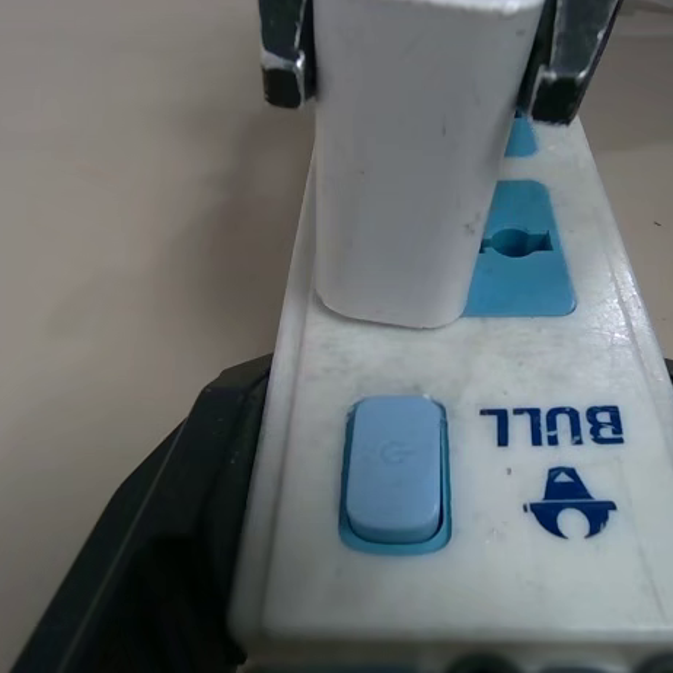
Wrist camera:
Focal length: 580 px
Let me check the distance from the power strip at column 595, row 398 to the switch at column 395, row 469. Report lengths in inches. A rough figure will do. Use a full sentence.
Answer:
distance from the power strip at column 595, row 398 to the switch at column 395, row 469 is roughly 1 inch
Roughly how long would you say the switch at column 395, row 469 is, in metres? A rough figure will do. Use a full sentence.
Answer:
The actual length of the switch at column 395, row 469 is close to 0.02 metres.
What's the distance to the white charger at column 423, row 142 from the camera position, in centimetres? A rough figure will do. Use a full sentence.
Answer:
In this image, the depth of the white charger at column 423, row 142 is roughly 6 centimetres.
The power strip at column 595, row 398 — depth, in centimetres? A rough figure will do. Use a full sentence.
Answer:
From where the picture was taken, the power strip at column 595, row 398 is about 8 centimetres away.
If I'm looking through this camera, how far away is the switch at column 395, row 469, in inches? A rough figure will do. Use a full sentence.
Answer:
The distance from the camera to the switch at column 395, row 469 is 3 inches.
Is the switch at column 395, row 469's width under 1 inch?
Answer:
Yes.
